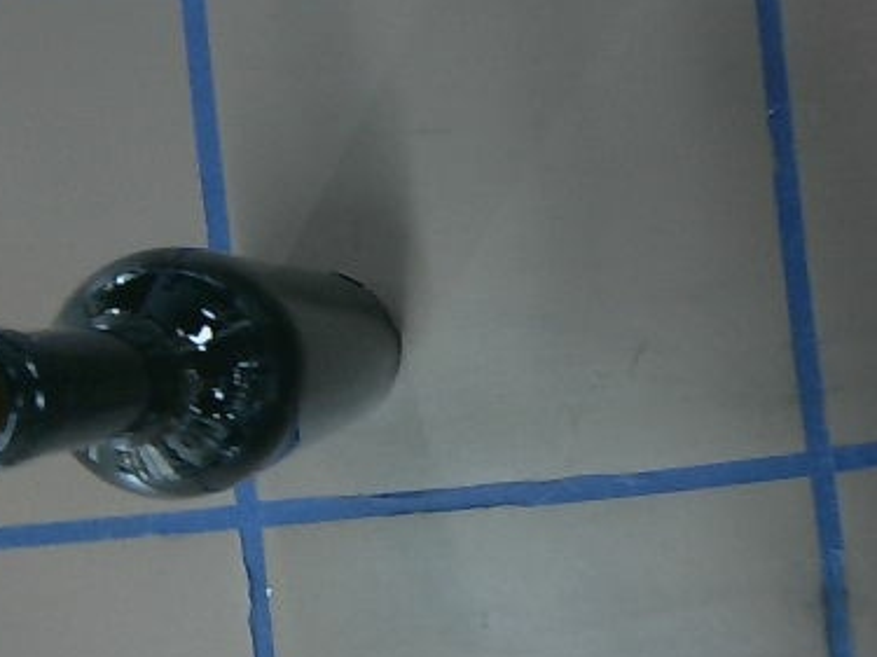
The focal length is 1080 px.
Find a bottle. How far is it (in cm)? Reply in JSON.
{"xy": [185, 365], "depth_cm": 28.1}
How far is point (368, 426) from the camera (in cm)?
45.7
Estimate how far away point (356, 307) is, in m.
0.409
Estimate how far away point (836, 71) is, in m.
0.446
